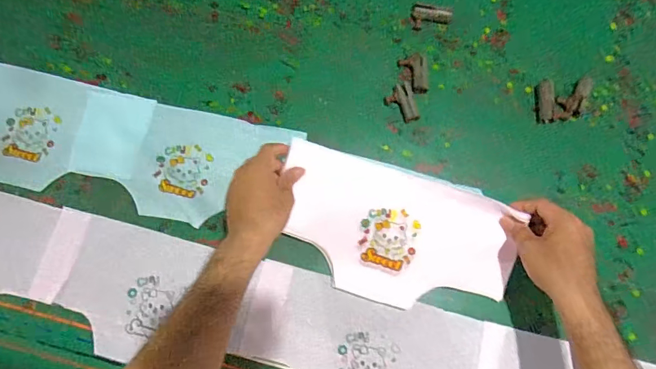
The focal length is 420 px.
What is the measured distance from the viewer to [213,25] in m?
0.65

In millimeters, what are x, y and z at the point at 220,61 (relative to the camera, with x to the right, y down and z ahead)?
(-163, -186, 637)

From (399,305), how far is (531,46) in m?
0.43

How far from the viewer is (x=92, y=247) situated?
56.4 cm

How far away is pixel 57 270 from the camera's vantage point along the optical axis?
22.04 inches

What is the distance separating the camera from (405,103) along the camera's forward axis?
60.1 centimetres

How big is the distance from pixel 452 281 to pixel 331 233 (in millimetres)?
173

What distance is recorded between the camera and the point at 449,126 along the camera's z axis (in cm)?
59.6

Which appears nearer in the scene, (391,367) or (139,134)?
(391,367)

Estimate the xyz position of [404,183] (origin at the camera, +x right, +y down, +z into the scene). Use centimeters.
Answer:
(10.3, -0.1, 55.9)

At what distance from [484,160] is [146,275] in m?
0.49

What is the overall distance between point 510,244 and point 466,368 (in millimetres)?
170

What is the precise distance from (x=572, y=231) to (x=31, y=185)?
69.4 centimetres

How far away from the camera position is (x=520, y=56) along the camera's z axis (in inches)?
24.33

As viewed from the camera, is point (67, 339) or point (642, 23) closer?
point (67, 339)

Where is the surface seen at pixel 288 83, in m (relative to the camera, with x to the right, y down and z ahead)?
(-0.058, -0.149, 0.622)

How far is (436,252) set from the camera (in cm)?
55.1

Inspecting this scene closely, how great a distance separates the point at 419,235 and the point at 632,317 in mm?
316

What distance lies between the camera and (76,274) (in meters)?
0.56

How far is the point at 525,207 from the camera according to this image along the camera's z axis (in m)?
0.52
